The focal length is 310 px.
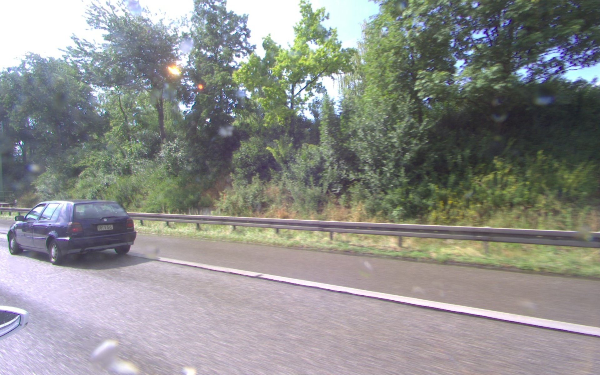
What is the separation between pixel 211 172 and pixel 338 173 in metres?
10.0

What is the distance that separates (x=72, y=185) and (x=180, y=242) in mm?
25665

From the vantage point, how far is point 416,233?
7.56 metres

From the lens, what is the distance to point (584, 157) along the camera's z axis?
10.3 metres

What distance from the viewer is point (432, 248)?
804 centimetres

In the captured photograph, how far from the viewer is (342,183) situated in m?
14.1

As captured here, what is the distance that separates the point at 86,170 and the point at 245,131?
16.6 m

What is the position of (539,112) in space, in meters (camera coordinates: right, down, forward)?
(9.42, -3.08, 12.09)

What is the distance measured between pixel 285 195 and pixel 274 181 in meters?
1.64

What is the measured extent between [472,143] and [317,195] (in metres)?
6.29

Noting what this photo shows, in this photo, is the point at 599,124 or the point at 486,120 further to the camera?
the point at 486,120

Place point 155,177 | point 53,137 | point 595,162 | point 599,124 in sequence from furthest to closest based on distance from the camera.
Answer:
1. point 53,137
2. point 155,177
3. point 599,124
4. point 595,162

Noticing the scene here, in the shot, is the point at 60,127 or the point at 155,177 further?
the point at 60,127

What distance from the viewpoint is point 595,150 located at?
10.4m

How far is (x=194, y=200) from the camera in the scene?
680 inches

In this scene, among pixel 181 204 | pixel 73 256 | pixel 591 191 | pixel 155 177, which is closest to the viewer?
pixel 73 256

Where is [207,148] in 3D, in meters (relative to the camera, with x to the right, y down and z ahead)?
(-6.24, -2.86, 20.58)

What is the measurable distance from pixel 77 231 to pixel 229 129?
14.1m

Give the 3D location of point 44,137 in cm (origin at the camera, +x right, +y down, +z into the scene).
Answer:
(-2884, -599, 3462)

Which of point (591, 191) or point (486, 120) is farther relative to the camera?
point (486, 120)

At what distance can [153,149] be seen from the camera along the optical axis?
2558 centimetres

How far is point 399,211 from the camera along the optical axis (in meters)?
11.1

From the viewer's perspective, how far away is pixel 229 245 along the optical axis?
31.1ft
